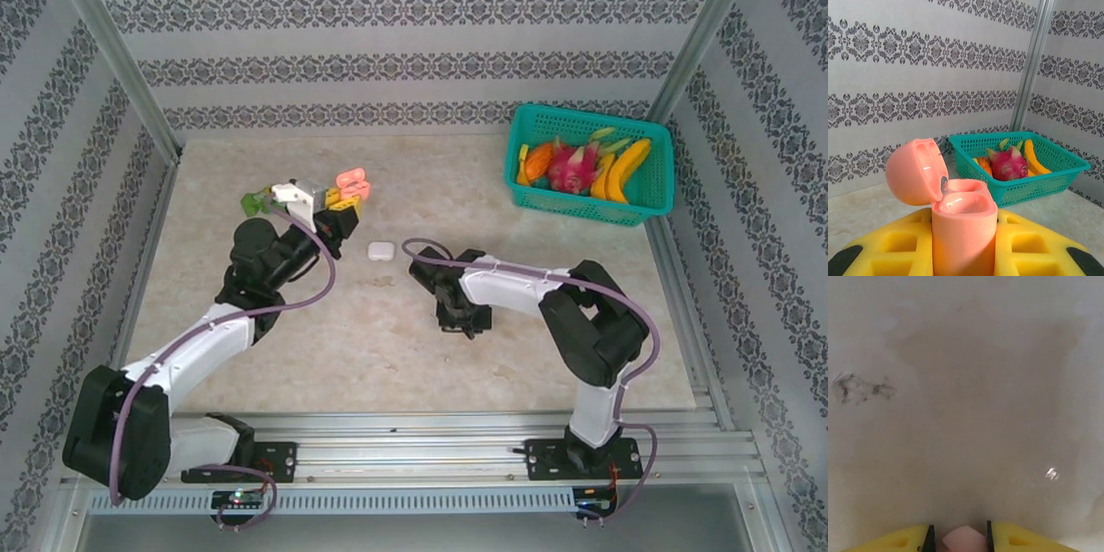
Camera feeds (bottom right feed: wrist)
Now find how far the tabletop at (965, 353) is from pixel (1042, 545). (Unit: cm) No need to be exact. 5 cm
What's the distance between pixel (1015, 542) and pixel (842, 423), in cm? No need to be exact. Straight line: 5 cm.
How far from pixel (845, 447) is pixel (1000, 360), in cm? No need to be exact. Roughly 4 cm in a straight line.
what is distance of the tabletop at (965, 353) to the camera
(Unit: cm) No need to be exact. About 8 cm from the camera.
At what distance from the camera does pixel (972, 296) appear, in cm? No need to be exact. Roughly 8 cm from the viewpoint.
